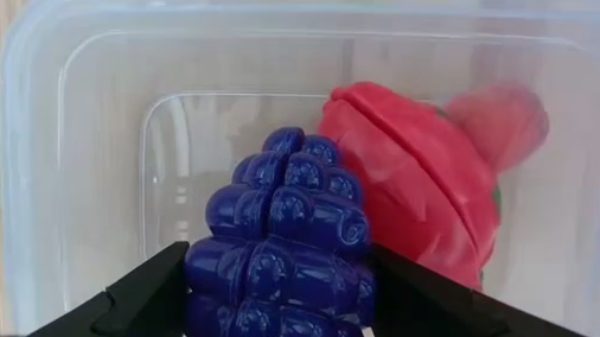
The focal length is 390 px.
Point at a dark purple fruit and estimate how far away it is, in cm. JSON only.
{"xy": [282, 264], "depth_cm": 8.4}
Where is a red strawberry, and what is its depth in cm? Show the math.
Pixel: (419, 180)
Endpoints: (318, 131), (499, 222)
Size in pixels = √((499 - 318)² + (222 - 131)²) = 203 px
Actual size ≈ 5.7 cm
Distance from the camera = focal length · actual size / size in pixels = 390 · 5.7 / 203 = 11.0 cm
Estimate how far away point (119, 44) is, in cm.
14.7
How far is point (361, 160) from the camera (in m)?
0.108
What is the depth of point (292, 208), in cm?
9.0
